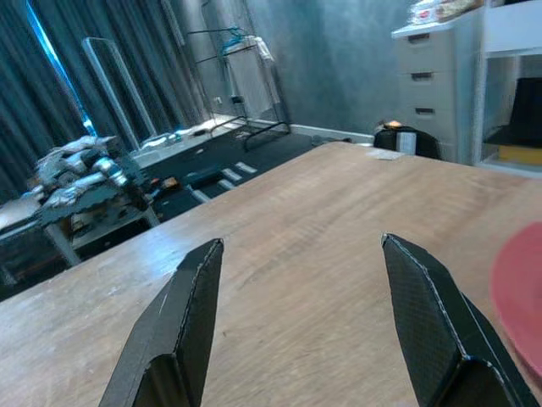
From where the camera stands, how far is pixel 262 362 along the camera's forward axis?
25.3 centimetres

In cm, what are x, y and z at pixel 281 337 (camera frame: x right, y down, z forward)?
(0.5, 10.5, 27.0)

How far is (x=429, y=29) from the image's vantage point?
3.885ft

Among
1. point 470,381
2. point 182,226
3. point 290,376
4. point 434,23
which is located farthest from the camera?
point 434,23

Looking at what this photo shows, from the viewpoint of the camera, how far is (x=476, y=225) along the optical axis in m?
0.33

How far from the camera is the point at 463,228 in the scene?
0.33 metres

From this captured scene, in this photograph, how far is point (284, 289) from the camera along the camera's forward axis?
317mm

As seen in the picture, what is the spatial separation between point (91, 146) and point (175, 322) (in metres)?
1.61

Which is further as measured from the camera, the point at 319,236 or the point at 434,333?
the point at 319,236

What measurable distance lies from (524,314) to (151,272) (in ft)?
1.19

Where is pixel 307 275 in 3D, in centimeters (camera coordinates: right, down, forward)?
(3.1, 6.9, 32.7)

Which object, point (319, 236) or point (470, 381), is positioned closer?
point (470, 381)

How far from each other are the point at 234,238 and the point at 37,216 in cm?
103.7

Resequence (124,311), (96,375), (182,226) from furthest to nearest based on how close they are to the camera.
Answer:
(182,226) → (124,311) → (96,375)

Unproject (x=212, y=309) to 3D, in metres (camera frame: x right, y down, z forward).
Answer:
(-0.017, 0.029, 0.092)

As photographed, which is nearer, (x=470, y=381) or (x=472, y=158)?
(x=470, y=381)

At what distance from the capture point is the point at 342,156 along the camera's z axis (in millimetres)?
581

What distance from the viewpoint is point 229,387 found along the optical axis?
0.791 ft

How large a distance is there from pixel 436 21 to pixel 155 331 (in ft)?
4.73

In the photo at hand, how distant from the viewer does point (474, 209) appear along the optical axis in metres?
0.35

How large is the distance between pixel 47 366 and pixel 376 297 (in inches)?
12.00

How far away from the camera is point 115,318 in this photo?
0.35 m

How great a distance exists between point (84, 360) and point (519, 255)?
0.37m
